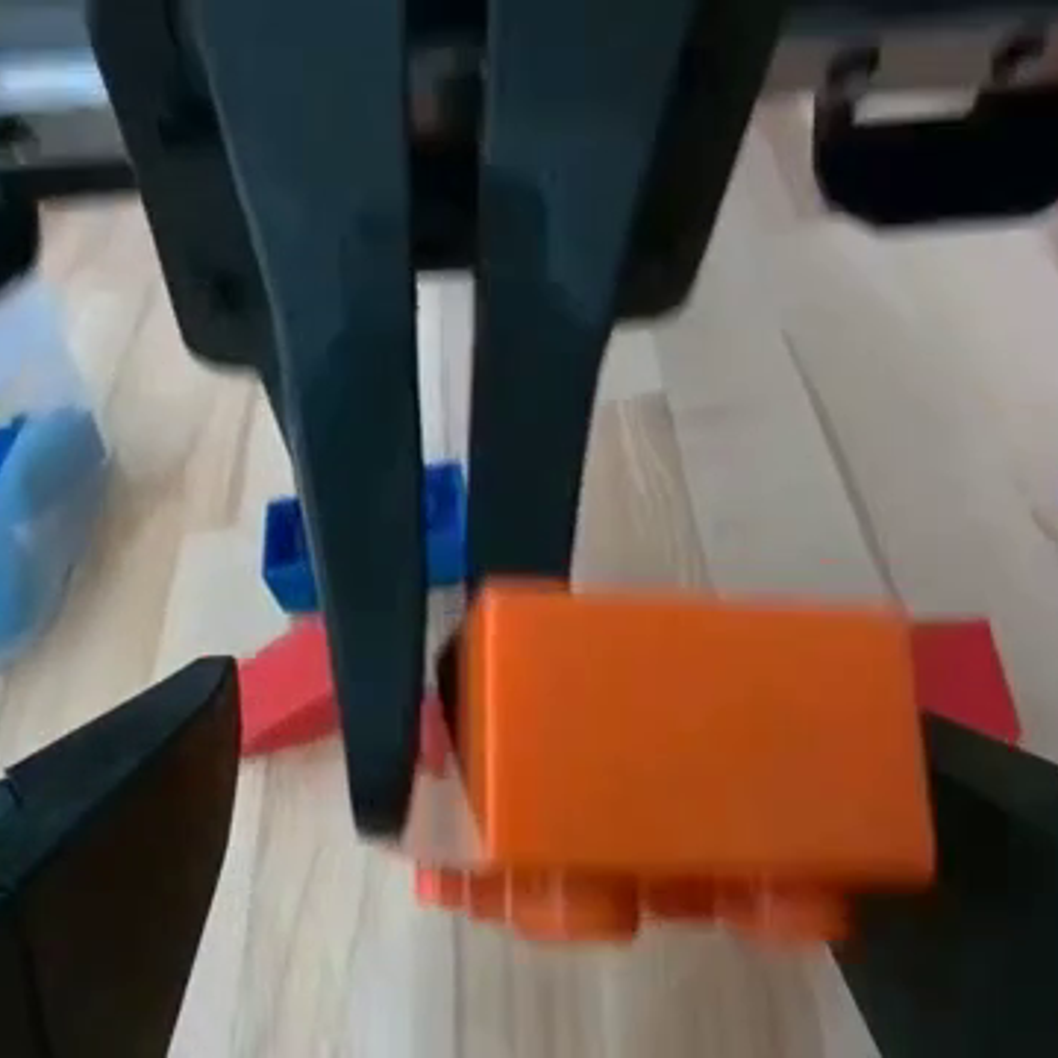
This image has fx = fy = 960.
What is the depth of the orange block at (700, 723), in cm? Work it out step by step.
Real span ~ 1.9 cm
Opposite edges: (690, 875), (709, 599)
Apparent span = sqrt((709 - 690)**2 + (875 - 599)**2) = 277 px
Depth = focal length * real span / apparent span = 960 * 1.9 / 277 = 6.6 cm
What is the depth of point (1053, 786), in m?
0.072
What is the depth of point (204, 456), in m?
0.371
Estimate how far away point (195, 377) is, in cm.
40.9
